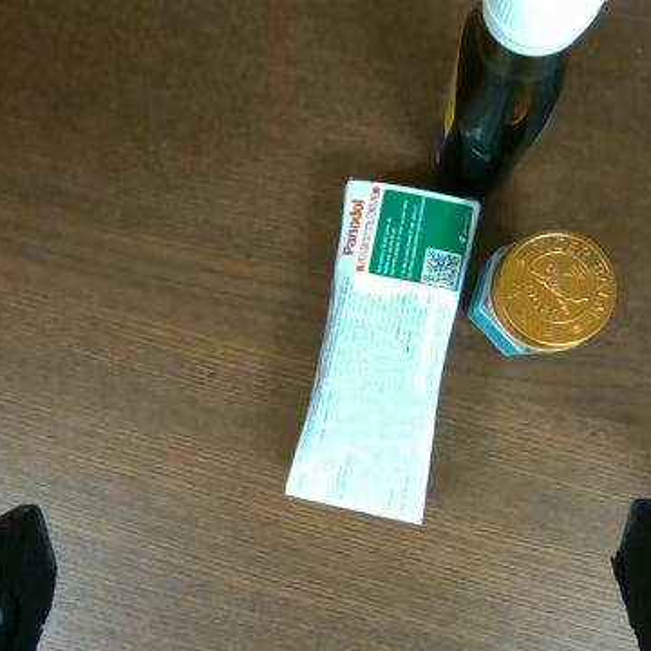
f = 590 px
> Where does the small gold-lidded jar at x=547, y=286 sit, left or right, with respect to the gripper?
The answer is right.
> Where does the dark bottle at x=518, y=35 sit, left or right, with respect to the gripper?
The answer is right.
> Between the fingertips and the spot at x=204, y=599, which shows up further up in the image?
The fingertips are further up in the image.
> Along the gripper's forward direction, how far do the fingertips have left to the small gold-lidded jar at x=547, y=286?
Around 107 millimetres to go.
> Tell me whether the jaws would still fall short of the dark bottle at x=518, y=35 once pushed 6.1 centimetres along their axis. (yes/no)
yes
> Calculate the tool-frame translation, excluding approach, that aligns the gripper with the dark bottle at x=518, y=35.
The gripper should go 46 millimetres right and 74 millimetres up.
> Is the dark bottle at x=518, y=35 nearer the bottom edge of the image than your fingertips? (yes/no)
No.
